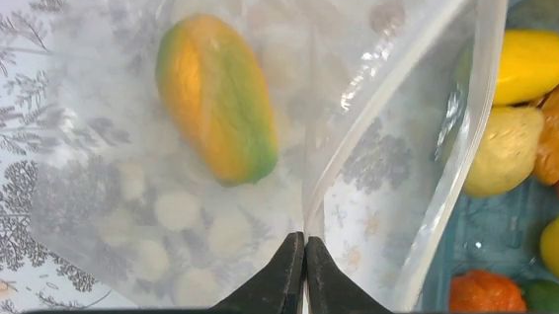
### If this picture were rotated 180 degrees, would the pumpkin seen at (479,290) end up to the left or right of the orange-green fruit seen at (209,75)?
Left.

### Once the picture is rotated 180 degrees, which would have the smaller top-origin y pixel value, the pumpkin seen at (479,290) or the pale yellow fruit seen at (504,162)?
The pumpkin.

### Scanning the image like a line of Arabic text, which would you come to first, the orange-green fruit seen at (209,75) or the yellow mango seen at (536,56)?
The yellow mango.

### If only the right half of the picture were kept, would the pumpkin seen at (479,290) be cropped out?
No.

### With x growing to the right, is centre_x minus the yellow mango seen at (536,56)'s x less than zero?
Yes.

